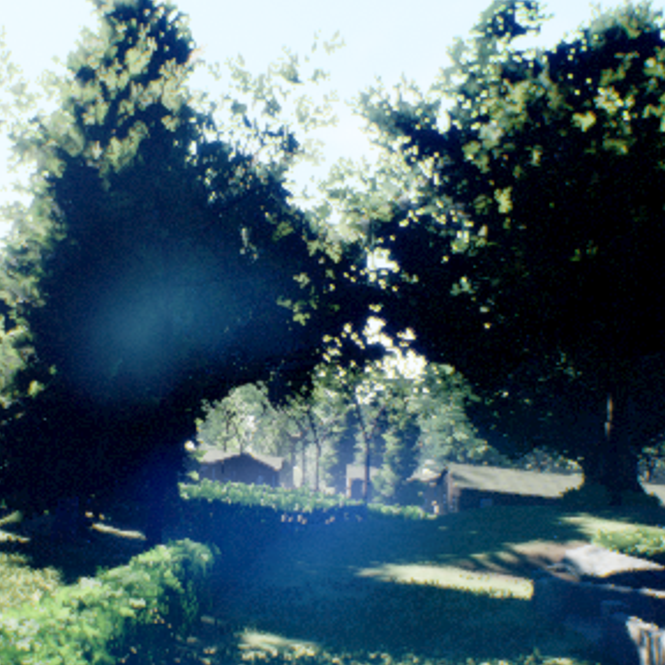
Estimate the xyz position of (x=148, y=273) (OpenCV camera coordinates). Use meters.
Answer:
(-7.73, -2.35, 30.15)

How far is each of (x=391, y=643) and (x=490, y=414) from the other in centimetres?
4613

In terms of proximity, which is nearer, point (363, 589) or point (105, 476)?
point (363, 589)

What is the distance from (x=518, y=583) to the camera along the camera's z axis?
26577mm

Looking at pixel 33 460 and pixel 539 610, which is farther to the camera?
pixel 33 460

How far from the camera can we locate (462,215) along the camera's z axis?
47.2 meters

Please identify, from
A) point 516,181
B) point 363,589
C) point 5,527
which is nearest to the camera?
point 363,589

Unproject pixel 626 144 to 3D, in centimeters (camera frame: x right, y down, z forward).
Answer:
(1343, -857, 3799)

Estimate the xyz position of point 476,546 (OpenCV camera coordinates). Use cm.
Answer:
(623, 966, 3338)

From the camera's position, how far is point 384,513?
205ft

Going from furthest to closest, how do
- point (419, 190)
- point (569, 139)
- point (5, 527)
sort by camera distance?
point (419, 190)
point (569, 139)
point (5, 527)

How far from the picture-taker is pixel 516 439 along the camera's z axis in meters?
64.1

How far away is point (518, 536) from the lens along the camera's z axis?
34.7 meters

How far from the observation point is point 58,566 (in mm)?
22119

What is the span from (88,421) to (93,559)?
5.27m

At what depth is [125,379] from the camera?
29504mm

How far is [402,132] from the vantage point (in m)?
49.2

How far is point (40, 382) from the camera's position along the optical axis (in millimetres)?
27935

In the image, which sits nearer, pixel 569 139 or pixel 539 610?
pixel 539 610

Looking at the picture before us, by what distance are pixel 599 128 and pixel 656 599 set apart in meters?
30.2

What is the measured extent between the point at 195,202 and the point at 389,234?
27.0m

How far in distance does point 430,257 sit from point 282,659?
3879 cm

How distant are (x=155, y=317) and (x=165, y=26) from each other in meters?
12.1
